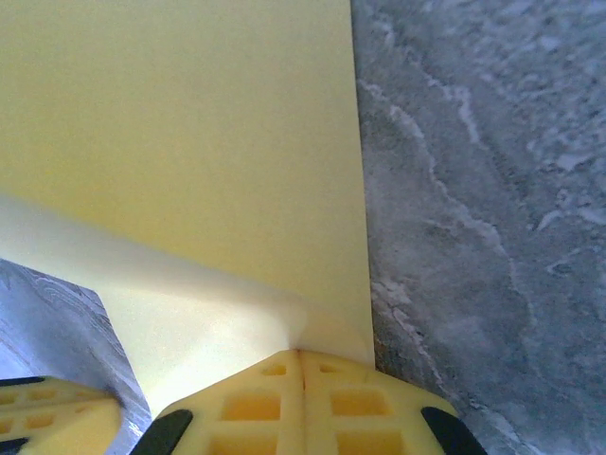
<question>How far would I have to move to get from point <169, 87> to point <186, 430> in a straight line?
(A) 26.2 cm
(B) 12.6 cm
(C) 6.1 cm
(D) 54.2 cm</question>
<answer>(C)</answer>
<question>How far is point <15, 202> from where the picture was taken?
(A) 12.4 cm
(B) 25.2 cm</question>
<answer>(A)</answer>
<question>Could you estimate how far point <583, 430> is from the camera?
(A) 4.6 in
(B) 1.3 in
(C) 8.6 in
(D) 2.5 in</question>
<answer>(D)</answer>
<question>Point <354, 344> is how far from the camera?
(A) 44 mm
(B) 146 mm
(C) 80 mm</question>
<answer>(C)</answer>
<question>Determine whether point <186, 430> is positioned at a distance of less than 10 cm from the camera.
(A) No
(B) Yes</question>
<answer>(B)</answer>
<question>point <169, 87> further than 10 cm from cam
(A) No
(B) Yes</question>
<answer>(A)</answer>
